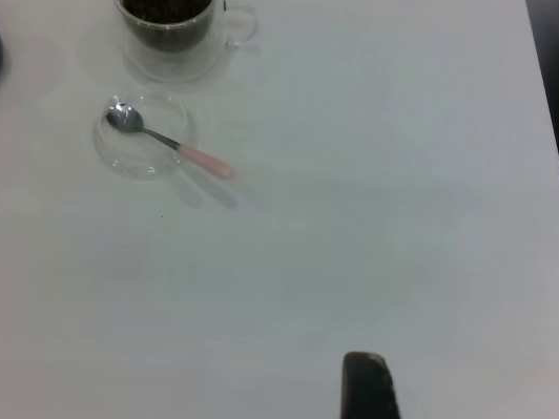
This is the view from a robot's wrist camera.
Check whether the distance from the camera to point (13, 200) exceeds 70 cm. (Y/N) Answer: N
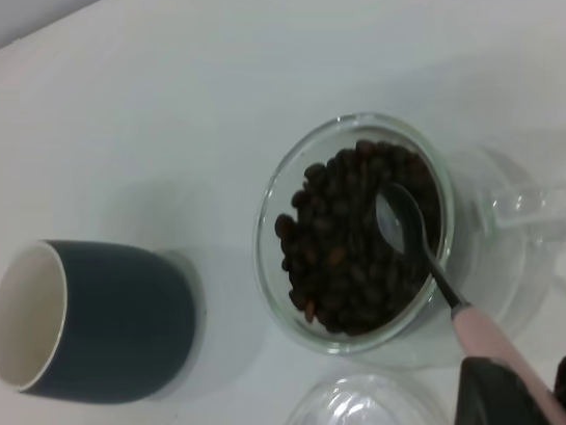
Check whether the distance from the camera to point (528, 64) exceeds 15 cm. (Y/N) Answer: Y
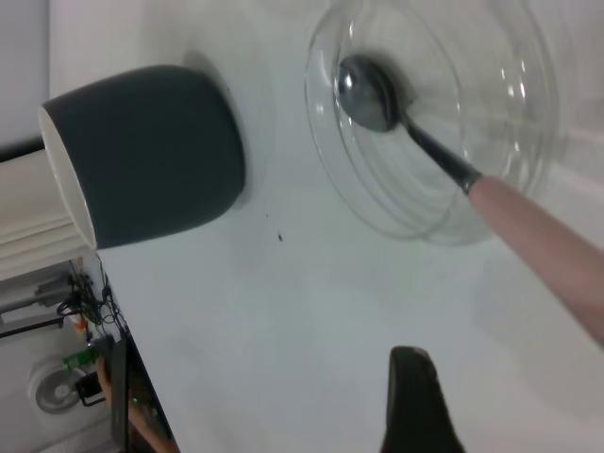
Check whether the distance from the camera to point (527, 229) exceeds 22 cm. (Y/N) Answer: N
